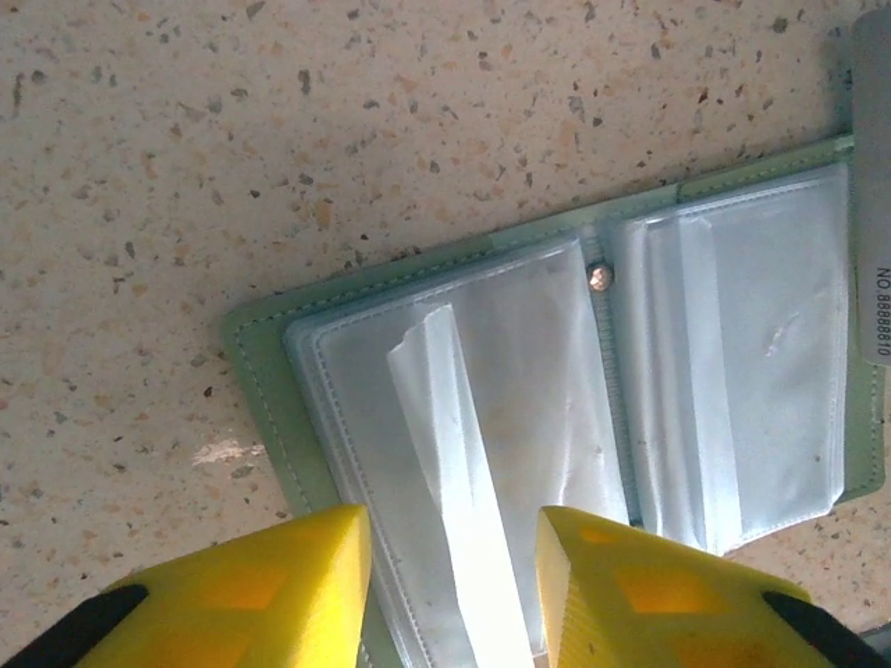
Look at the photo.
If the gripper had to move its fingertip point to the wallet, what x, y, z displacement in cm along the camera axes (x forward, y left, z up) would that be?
(4.2, -6.3, 1.5)

